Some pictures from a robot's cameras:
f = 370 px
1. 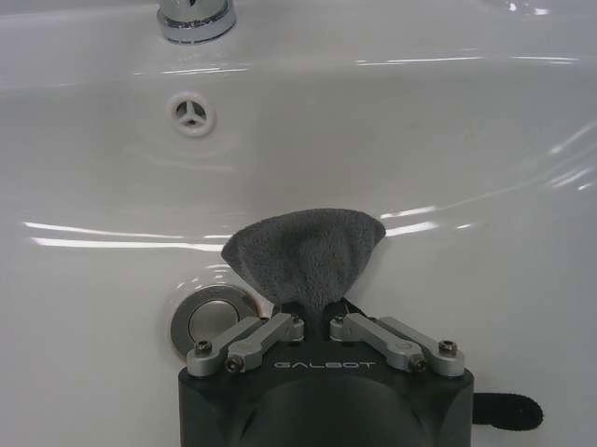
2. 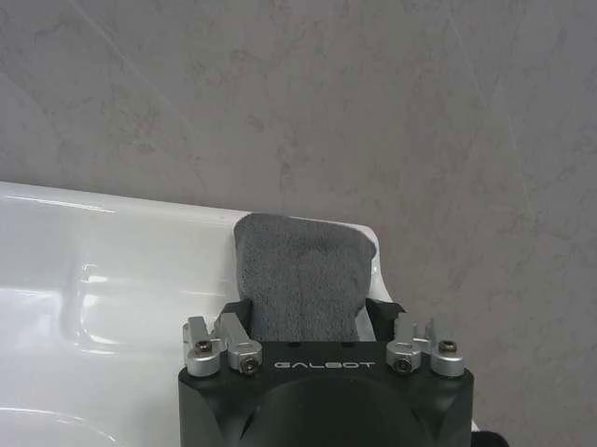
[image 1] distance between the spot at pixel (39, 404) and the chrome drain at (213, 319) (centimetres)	11.4
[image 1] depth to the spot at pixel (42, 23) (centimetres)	26.9
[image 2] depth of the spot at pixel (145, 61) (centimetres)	24.0
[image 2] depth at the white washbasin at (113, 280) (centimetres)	24.9
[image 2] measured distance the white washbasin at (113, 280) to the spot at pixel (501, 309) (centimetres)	39.9
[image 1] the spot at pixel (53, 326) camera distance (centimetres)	24.2
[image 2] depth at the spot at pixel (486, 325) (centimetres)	41.7
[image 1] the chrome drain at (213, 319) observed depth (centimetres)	25.3
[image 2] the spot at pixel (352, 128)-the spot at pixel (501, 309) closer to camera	spot at pixel (352, 128)
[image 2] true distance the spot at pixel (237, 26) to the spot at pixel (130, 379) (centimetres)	23.2
